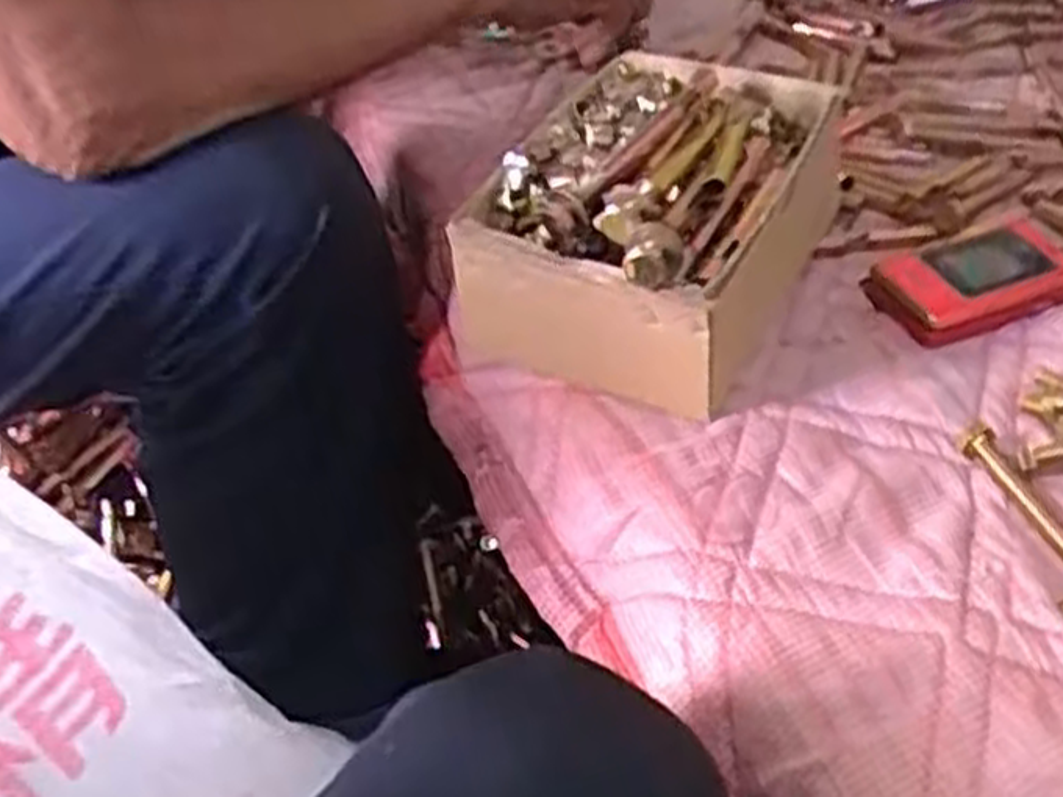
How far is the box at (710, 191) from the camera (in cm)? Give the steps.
Edges: (447, 226), (829, 226)
Physical span ≈ 18.7 cm
Span in pixels = 829 - 447 = 382 px
Focal length ≈ 1200 px
Distance from the camera = focal length · physical span / span in pixels = 1200 · 18.7 / 382 = 58.7 cm
